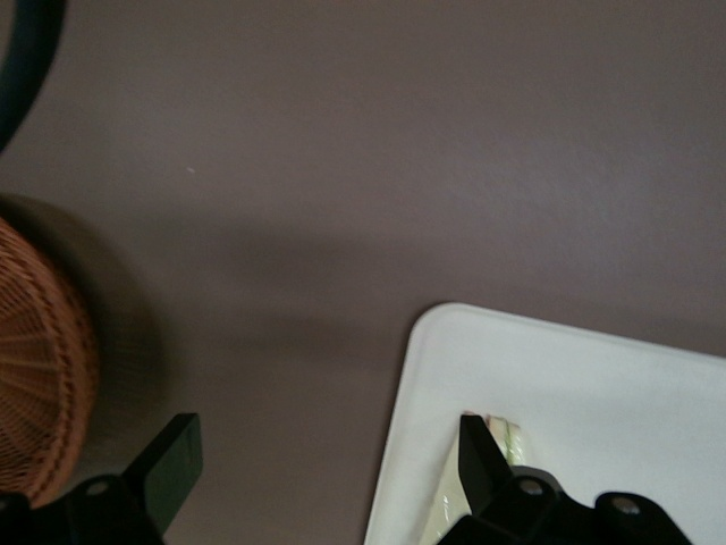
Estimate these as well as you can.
Q: What side-to-side motion aligns the claw with the sandwich at 508,435 in centimetres? Count right as positive.
A: +12
Q: Give me the fingertip distance to the tray at 590,386. Use centimetres.
A: 25
Q: I need the approach-axis distance from the fingertips to the basket at 34,375. Use centimetres.
A: 19
Q: how much left or right till im lined up with the basket at 34,375
Use centimetres. Use signs: + is right.
A: -26
Q: Need the vertical delta between the gripper's pointing axis and the sandwich at 508,435 in tool coordinates. Use centimetres. Use signs: + is up.
A: -10
Q: What's the along-axis gap between the gripper tips and the sandwich at 508,435 in centimetres?
A: 16
